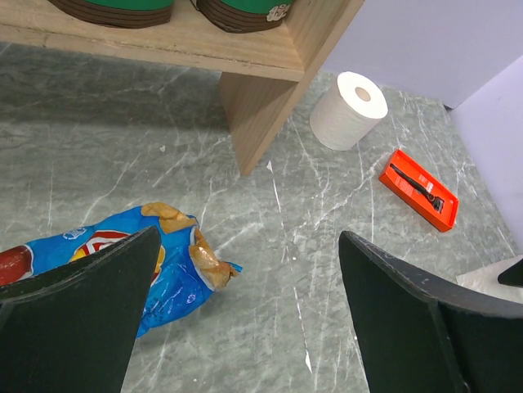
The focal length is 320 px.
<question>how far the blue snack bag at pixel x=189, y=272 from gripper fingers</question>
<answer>Around 18.6 centimetres</answer>
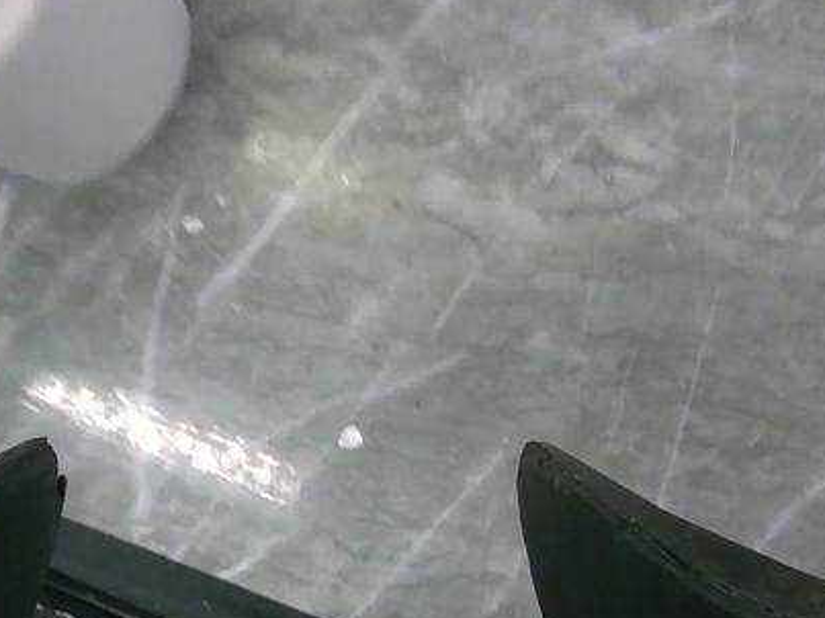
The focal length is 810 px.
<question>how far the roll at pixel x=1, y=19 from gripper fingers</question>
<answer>Around 16.6 centimetres</answer>
